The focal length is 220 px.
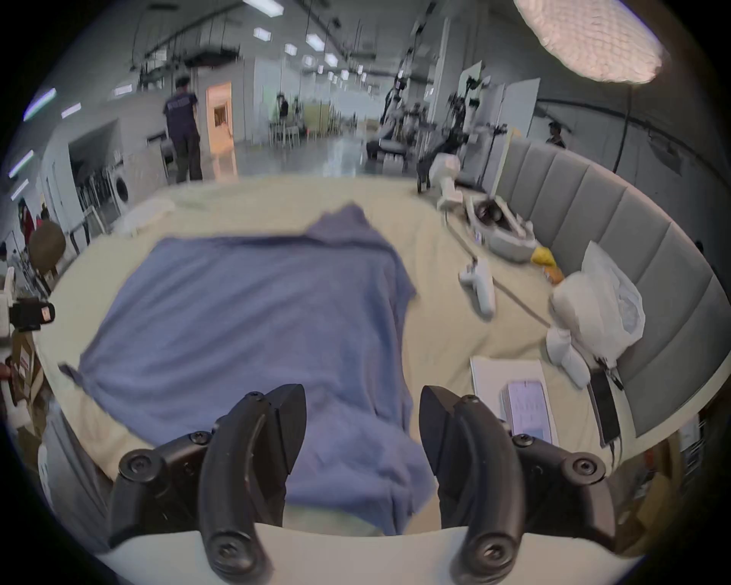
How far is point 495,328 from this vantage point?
12.75 inches

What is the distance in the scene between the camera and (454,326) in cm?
32.4

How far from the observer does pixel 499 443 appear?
51 millimetres

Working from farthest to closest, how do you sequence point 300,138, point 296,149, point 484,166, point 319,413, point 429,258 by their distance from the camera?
point 300,138 → point 296,149 → point 484,166 → point 429,258 → point 319,413

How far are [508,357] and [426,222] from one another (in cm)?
42.0

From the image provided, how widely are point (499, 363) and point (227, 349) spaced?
397mm

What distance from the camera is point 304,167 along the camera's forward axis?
2787 mm

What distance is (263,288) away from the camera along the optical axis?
1.118ft

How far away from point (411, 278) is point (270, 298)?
25.1 cm

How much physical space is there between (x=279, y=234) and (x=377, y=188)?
0.463 metres

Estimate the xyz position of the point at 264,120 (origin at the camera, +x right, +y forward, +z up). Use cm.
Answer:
(-289.4, 441.9, 489.7)

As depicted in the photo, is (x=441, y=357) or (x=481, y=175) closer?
(x=441, y=357)

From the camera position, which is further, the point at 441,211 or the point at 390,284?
the point at 441,211

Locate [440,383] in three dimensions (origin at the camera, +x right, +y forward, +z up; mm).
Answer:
(97, 255, -118)

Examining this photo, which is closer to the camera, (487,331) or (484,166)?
(487,331)

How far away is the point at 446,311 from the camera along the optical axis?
1.127 feet

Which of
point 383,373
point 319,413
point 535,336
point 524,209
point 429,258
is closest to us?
point 319,413

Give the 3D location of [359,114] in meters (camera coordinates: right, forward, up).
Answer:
(-0.158, 4.676, 4.976)

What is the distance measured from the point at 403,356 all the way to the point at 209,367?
0.875 feet

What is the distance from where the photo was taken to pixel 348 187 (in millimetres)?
733

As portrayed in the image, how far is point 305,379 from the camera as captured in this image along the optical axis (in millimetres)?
245

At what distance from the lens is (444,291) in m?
0.377

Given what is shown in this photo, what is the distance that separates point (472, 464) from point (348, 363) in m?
0.228
